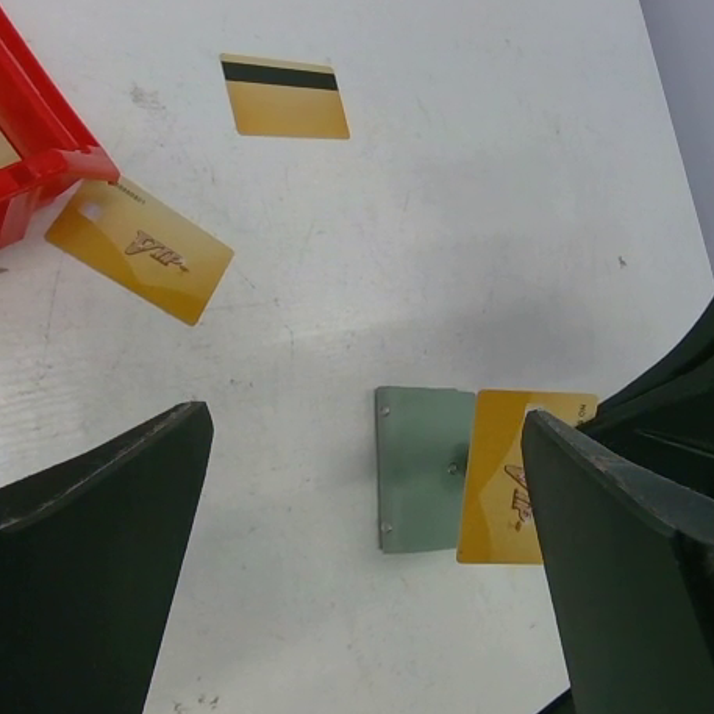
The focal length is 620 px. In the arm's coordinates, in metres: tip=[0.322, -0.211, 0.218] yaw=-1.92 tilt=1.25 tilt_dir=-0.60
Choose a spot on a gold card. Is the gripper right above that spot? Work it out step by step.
Gold card: pixel (114, 227)
Going straight down, the gripper lands at: (139, 473)
Gap right in the picture ≈ -0.028 m
Gap up in the picture ≈ 0.125 m
Picture right, in the arm's axes = (cos(yaw), sin(yaw)) = (cos(-1.92), sin(-1.92)) = (-0.342, -0.940)
Picture up, in the arm's axes = (-sin(yaw), cos(yaw)) = (0.940, -0.342)
Move = gap right × picture right + gap up × picture up = -0.028 × (-0.342, -0.940) + 0.125 × (0.940, -0.342) = (0.127, -0.016) m
Goal = tip + move = (0.322, -0.211) + (0.127, -0.016) = (0.449, -0.227) m
Distance to move = √(0.127² + (-0.016)²) = 0.128 m
Lined up (within 0.02 m)? 0.128 ≥ 0.02, so no
